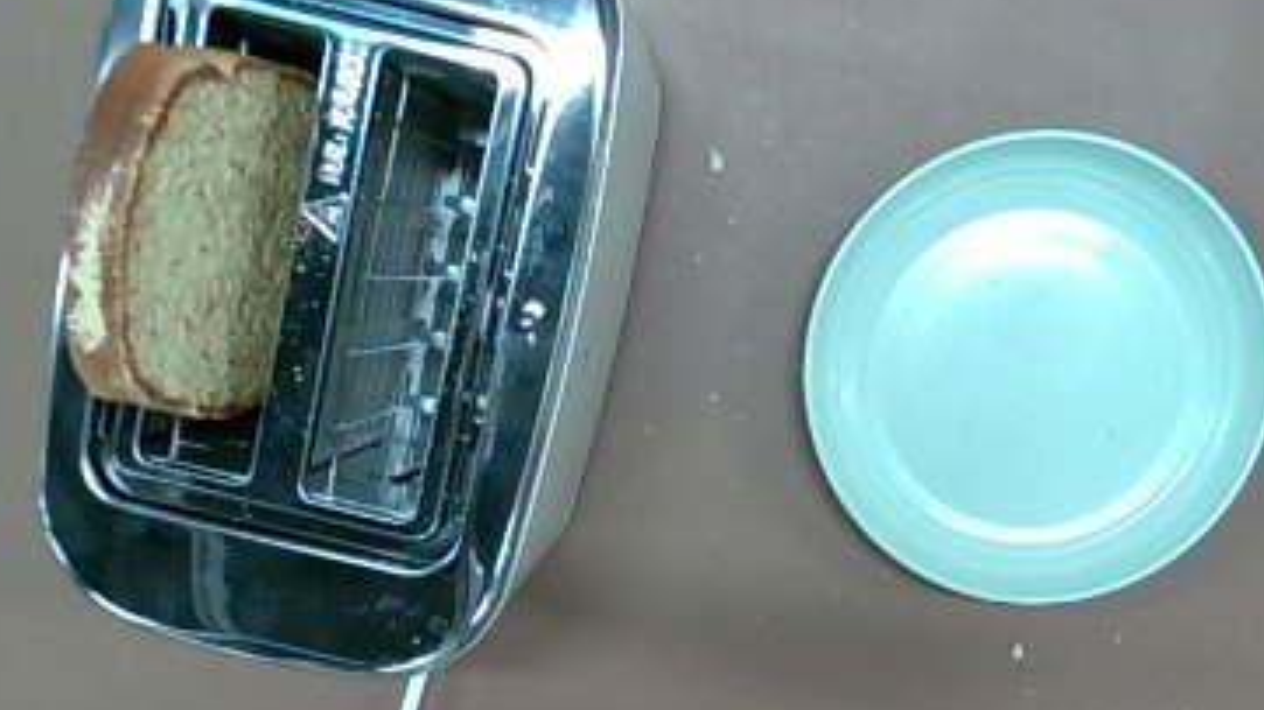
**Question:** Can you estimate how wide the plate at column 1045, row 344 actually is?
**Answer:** 19.9 centimeters

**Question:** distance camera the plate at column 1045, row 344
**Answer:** 58.5 centimeters

